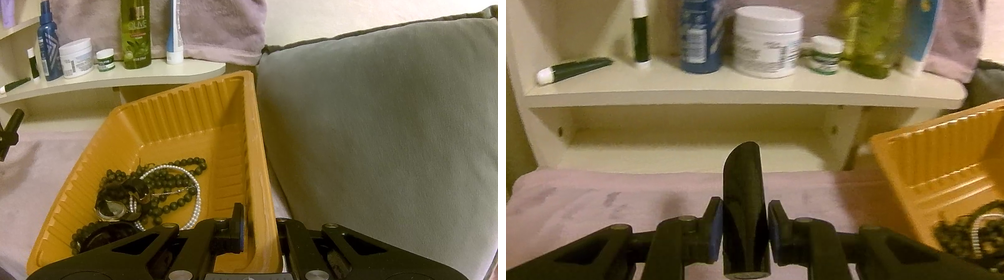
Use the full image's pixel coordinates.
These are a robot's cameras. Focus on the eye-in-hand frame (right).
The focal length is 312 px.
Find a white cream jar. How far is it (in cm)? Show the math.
Pixel: (768, 41)
Edges: (733, 40), (800, 43)
Size in the image = √((800 - 733)² + (43 - 40)²) = 67 px
Actual size ≈ 5.9 cm
Distance from the camera = focal length × actual size / size in the image = 312 × 5.9 / 67 = 27.5 cm
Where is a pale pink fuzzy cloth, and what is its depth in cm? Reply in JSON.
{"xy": [611, 200], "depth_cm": 25.5}
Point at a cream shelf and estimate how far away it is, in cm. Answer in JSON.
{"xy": [755, 92], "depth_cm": 25.6}
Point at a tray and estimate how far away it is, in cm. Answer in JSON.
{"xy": [962, 138], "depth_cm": 27.7}
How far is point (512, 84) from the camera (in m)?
0.217
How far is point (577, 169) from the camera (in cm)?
29.4
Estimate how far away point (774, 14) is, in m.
0.262
